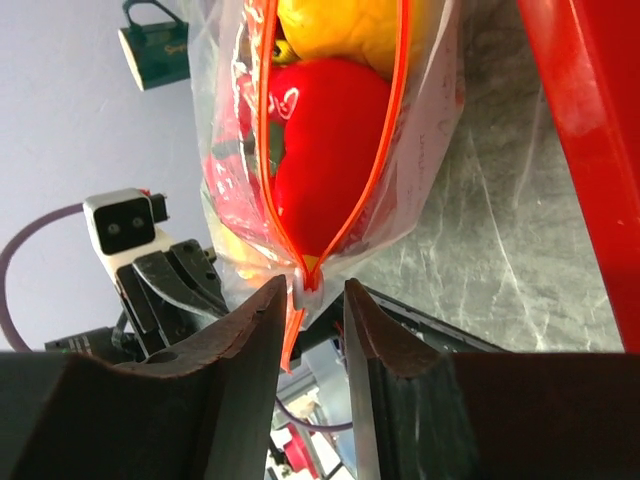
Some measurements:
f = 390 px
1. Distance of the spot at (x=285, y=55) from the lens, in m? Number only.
0.149
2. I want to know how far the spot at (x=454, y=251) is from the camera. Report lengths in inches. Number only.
10.6
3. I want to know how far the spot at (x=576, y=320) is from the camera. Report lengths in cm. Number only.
20.3
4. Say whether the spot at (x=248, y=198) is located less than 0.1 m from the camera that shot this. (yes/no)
no
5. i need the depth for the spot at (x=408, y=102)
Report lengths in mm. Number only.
131
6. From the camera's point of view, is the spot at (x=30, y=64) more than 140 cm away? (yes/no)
no
